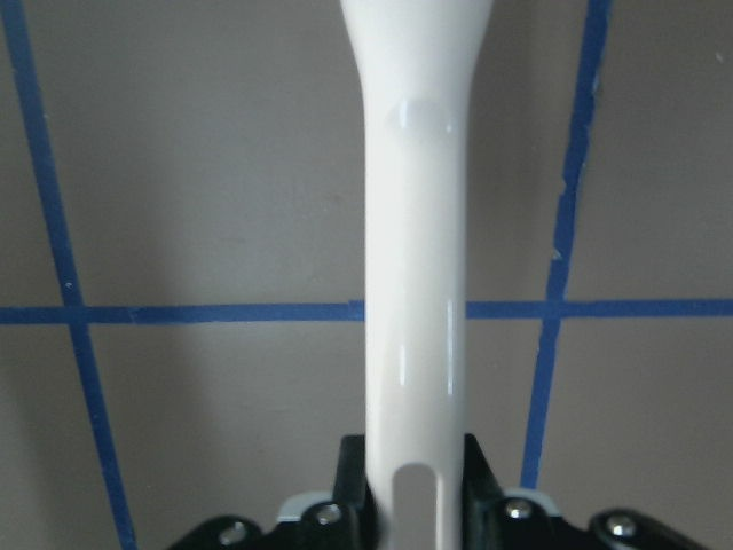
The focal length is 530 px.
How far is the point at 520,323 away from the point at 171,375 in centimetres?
18.4

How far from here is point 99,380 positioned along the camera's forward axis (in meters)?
0.282

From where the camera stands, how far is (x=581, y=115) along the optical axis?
9.07 inches

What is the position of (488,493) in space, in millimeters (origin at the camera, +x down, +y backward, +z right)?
(52, -123, 27)

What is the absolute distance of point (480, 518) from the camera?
119 mm

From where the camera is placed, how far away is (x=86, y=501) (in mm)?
312

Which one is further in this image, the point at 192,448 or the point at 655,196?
the point at 192,448

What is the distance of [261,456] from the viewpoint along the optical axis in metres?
0.300

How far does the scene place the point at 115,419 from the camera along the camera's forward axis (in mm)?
291

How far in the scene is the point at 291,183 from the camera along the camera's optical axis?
24.3cm

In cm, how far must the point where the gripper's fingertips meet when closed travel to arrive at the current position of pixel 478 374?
12.9

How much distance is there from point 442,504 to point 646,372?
7.86 inches

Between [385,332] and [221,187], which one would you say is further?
[221,187]

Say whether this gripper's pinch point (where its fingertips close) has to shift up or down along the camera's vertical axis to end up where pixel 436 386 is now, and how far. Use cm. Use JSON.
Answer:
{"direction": "up", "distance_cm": 3.2}

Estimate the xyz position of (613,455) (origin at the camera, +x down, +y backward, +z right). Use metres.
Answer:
(0.105, -0.301, 0.137)

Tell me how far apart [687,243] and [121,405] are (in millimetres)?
302

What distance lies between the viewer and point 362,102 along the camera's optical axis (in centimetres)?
22.9

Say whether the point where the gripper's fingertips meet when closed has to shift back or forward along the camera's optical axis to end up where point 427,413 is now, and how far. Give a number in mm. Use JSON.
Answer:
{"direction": "back", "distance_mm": 33}

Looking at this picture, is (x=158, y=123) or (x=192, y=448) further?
(x=192, y=448)

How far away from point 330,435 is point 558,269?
5.96 inches

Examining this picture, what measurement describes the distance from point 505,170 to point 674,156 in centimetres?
7.6

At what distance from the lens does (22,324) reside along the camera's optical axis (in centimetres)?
26.9

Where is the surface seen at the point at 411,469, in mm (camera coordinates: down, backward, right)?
(48, -127, 9)

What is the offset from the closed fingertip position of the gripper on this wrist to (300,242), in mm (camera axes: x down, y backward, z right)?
(-74, -94, -46)

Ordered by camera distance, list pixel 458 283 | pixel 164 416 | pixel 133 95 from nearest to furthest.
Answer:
pixel 458 283 < pixel 133 95 < pixel 164 416

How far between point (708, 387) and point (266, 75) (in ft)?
0.906

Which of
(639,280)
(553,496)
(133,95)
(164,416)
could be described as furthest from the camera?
(553,496)
